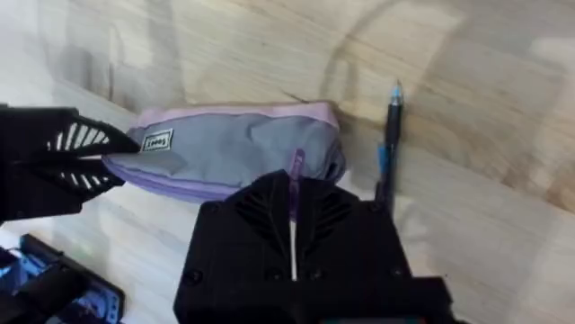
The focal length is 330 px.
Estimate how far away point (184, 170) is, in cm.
25.0
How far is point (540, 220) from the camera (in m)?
0.27
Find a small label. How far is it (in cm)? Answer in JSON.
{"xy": [158, 139], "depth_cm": 29.9}
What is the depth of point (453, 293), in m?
0.31
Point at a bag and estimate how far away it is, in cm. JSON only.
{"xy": [216, 145], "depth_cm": 25.8}
